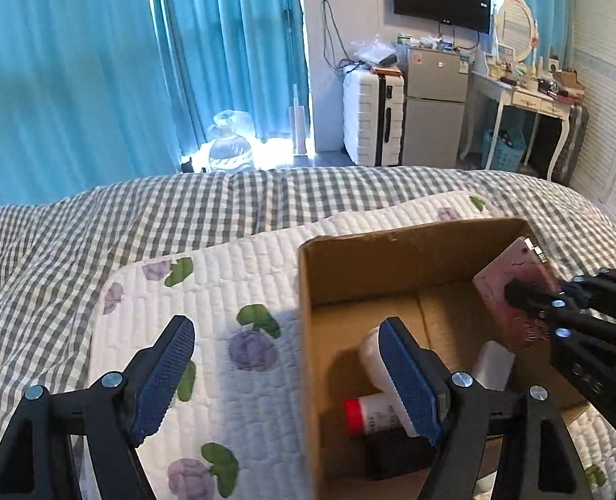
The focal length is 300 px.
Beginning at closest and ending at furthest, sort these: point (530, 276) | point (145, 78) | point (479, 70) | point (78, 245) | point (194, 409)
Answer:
point (530, 276), point (194, 409), point (78, 245), point (145, 78), point (479, 70)

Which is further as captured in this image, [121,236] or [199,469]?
[121,236]

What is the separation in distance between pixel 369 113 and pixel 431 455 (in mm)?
1576

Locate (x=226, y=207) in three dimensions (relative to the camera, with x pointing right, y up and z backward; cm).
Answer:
(-11.1, 5.8, -39.0)

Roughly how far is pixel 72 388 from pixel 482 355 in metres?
0.376

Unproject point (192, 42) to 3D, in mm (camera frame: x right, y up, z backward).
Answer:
(-724, 1345, -1460)

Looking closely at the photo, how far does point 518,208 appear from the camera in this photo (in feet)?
1.234

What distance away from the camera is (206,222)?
37.0 cm

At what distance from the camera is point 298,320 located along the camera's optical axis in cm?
28.6

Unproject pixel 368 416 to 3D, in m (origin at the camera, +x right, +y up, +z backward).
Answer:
(0.048, -0.128, -0.199)

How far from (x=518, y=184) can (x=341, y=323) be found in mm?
408

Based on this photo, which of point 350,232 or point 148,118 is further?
point 148,118

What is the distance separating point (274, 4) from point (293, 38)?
0.899 ft

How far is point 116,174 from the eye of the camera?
3.593ft

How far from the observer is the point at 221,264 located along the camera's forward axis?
0.325 metres

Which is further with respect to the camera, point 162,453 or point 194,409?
point 194,409

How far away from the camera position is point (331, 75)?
65.14 inches

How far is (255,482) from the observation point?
184mm

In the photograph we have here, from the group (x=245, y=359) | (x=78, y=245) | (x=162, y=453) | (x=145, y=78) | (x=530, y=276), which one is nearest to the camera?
(x=530, y=276)

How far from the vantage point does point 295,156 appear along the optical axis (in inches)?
79.66

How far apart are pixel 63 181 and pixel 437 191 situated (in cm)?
117.3

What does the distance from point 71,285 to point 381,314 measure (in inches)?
14.30

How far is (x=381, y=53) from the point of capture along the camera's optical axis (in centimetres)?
129.1
